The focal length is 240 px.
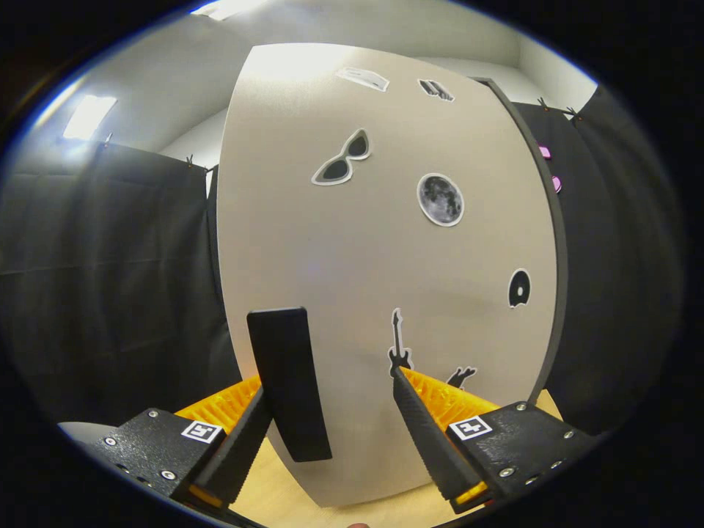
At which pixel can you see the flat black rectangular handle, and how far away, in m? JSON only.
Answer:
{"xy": [289, 381], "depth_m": 0.110}

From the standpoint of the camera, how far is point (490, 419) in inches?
2.53

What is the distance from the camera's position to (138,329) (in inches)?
22.48

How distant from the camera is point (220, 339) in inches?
36.41

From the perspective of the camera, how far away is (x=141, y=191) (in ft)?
2.151

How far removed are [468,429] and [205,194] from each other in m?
1.346

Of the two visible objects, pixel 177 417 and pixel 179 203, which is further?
pixel 179 203

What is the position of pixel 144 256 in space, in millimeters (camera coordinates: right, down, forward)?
(-791, -46, 669)

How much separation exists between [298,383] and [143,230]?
996 mm

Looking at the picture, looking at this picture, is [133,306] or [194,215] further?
[194,215]

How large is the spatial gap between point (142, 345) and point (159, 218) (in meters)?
0.596

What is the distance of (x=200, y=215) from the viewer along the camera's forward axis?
0.983 metres

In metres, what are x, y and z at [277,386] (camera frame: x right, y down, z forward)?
(-0.039, 0.075, 0.108)

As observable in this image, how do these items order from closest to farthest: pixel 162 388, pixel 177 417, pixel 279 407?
pixel 177 417
pixel 279 407
pixel 162 388

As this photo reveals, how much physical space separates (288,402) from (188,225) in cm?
110.7

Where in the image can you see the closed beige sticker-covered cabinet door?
(375, 264)

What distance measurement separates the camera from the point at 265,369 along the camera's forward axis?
0.354 ft

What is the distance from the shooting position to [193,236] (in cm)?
92.5

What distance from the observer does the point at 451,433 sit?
0.064m
